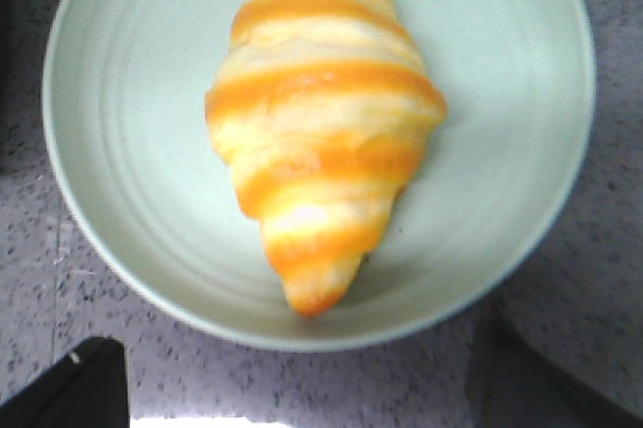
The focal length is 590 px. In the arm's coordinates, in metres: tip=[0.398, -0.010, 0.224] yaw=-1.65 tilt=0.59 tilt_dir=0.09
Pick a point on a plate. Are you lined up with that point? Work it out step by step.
Plate: pixel (494, 11)
Going straight down, the gripper lands at: (330, 362)
Gap right in the picture ≈ 0.069 m
Gap up in the picture ≈ 0.130 m
Picture right, in the arm's axes = (cos(yaw), sin(yaw)) = (cos(-1.65), sin(-1.65)) = (-0.079, -0.997)
Picture up, in the arm's axes = (-sin(yaw), cos(yaw)) = (0.997, -0.079)
Move = gap right · picture right + gap up · picture up = 0.069 · (-0.079, -0.997) + 0.130 · (0.997, -0.079) = (0.124, -0.079) m
New position = tip + move = (0.398, -0.010) + (0.124, -0.079) = (0.522, -0.089) m
Length of the move = √(0.124² + (-0.079)²) = 0.147 m
Lined up (within 0.02 m)? 0.147 ≥ 0.02, so no
